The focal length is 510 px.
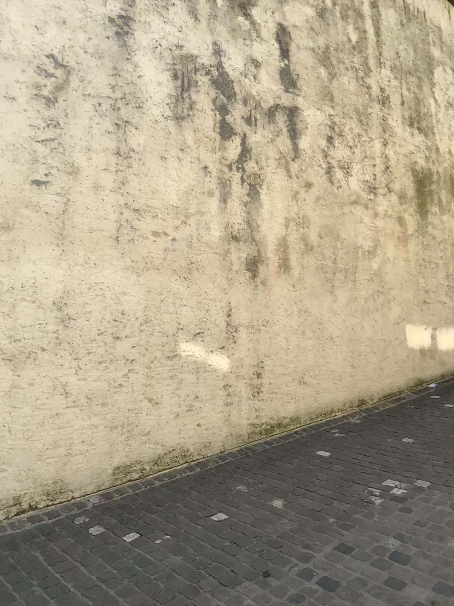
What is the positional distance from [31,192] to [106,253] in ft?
2.23

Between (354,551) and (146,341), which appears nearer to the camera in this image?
(354,551)

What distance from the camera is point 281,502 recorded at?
336 cm

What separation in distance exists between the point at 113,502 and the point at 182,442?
2.69 feet

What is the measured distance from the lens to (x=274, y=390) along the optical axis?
191 inches

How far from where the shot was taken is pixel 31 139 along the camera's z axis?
11.6ft

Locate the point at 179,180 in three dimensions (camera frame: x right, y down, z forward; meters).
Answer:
(-0.41, -1.04, 4.32)

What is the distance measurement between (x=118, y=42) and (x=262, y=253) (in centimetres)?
217

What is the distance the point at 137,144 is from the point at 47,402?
2114 mm

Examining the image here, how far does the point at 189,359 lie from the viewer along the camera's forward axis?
423cm

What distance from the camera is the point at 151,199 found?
4.13m

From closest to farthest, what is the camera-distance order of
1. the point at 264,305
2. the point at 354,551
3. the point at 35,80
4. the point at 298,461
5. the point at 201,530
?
the point at 354,551, the point at 201,530, the point at 35,80, the point at 298,461, the point at 264,305

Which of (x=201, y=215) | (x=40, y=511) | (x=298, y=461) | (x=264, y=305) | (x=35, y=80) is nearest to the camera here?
(x=40, y=511)

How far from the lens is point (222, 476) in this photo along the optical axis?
12.6 ft

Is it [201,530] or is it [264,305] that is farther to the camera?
[264,305]

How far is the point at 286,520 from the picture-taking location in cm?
310

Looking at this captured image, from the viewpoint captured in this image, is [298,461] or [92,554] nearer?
[92,554]

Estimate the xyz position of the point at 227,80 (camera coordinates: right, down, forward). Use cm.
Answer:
(-1, -211, 483)

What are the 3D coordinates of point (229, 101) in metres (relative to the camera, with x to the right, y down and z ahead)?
(0.01, -1.89, 4.80)

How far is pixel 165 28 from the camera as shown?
4.41 meters

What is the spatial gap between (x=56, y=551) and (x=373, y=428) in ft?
10.3

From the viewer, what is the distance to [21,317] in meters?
3.39

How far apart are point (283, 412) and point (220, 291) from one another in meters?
1.38
